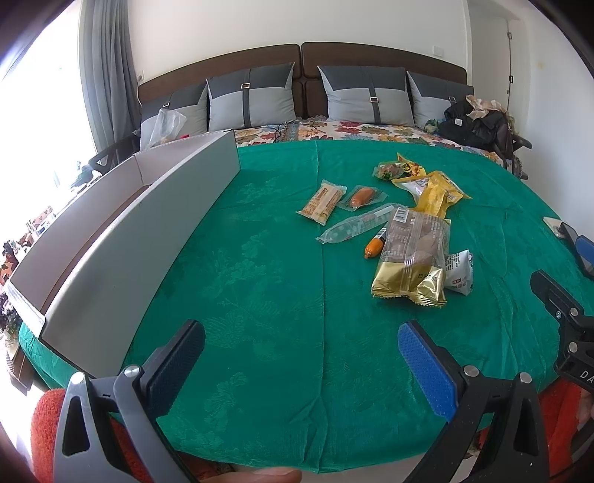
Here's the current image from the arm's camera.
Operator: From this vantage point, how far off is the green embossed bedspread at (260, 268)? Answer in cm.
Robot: About 25.9 centimeters
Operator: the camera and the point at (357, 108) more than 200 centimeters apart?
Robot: No
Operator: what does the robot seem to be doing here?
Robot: packing or sorting snack packets
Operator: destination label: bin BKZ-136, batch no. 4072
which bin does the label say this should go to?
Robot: BKZ-136
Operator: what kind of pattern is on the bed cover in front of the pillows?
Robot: a colourful floral print
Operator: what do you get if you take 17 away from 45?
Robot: taking 17 away from 45 leaves 28.
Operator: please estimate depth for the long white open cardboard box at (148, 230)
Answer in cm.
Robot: About 22.1 centimeters
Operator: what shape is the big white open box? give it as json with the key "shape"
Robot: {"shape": "long rectangular"}
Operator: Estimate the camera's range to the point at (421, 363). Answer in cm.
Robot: About 8.1 centimeters
